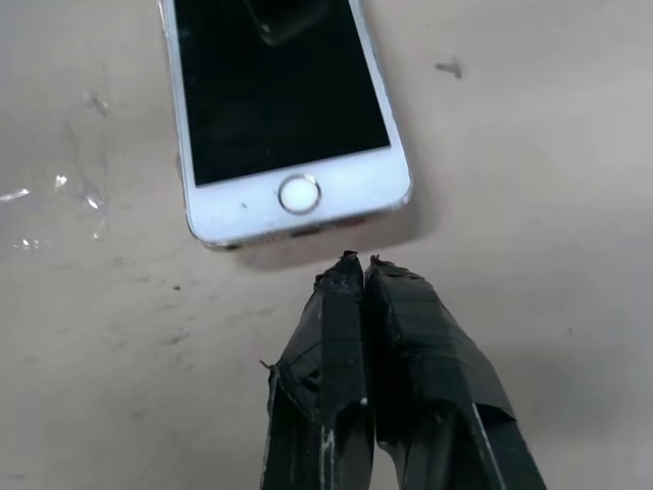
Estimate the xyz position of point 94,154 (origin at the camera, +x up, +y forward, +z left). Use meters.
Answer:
(0.026, 0.118, 0.067)

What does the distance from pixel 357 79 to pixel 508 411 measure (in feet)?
0.286

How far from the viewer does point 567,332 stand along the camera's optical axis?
0.097 m

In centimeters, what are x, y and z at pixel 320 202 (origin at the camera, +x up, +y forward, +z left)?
(1.0, 9.9, 0.0)

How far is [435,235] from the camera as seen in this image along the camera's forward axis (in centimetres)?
10.9

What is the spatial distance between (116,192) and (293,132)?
5.5cm

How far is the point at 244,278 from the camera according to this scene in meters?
0.109

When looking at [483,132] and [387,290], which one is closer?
[387,290]

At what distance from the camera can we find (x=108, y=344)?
10.6 cm

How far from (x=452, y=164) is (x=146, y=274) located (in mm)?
90

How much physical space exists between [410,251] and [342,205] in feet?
0.079

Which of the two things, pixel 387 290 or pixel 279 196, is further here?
pixel 279 196

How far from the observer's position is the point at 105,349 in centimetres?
10.6

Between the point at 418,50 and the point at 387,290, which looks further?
the point at 418,50

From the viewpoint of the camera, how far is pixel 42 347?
106 mm

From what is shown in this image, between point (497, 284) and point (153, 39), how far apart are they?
0.125 m

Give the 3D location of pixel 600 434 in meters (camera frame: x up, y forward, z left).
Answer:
(-0.043, 0.089, -0.062)

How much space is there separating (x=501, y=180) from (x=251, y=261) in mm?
73

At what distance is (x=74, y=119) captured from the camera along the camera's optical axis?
0.121 metres

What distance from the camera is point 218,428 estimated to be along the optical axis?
9.9cm

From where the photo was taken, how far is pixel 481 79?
4.70 inches
